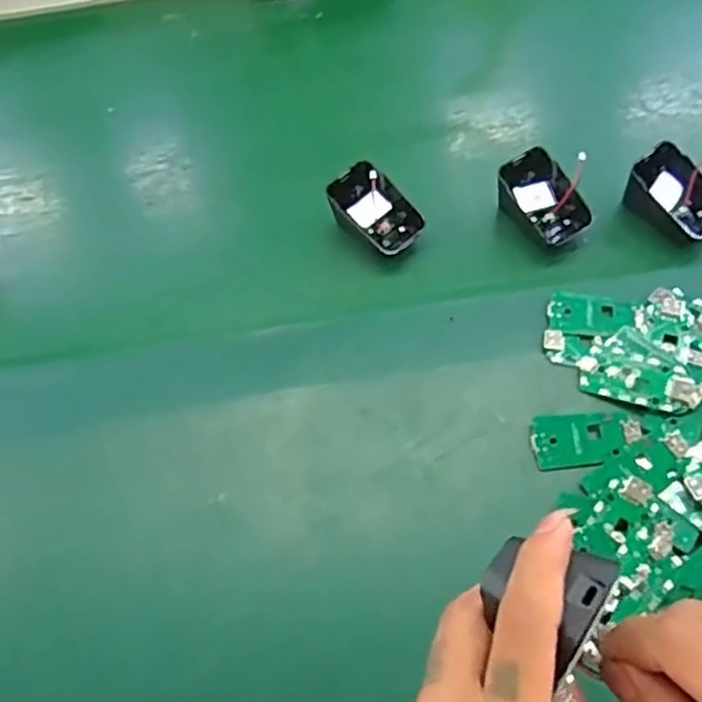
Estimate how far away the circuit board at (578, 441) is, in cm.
42.7
